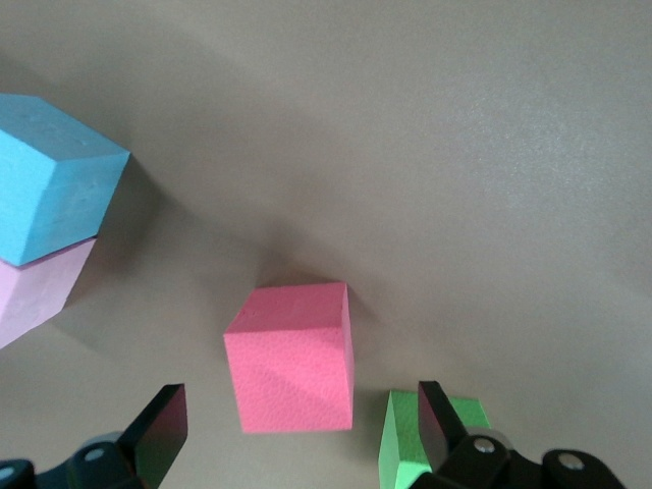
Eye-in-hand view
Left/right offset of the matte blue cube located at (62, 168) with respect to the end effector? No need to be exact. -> 11cm to the left
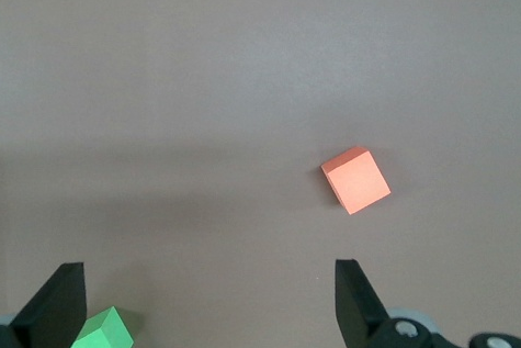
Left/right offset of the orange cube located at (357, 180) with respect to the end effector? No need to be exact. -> 16cm to the right
